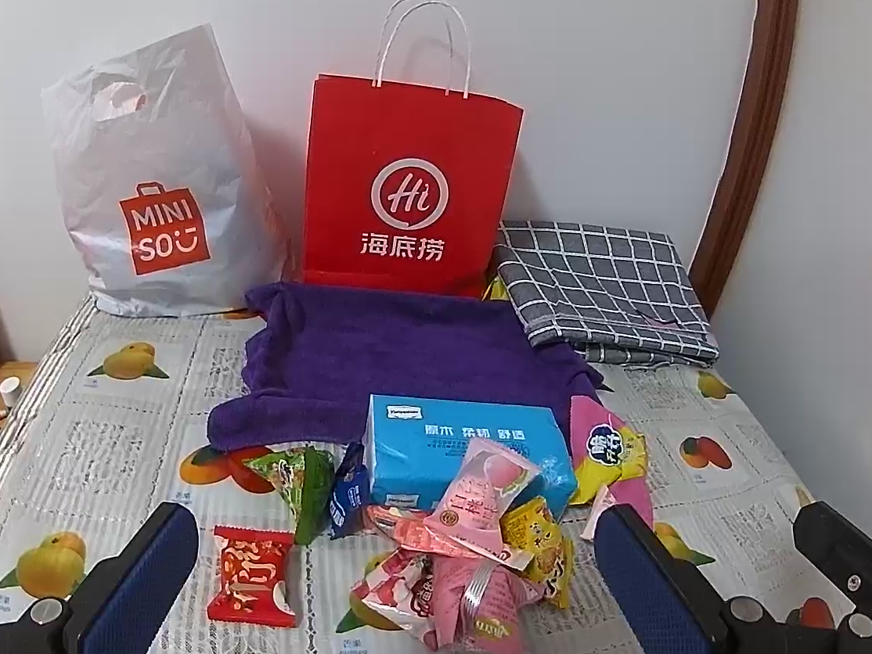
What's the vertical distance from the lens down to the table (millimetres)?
300
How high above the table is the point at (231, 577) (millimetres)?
21
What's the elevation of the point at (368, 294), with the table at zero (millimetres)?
33
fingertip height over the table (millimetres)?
195
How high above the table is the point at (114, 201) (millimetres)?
146
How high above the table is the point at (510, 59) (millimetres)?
333
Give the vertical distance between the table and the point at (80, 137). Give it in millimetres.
224
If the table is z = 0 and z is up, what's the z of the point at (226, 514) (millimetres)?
0
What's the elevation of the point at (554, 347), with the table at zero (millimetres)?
30
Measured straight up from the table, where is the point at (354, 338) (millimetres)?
0
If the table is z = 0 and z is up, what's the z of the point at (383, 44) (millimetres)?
321
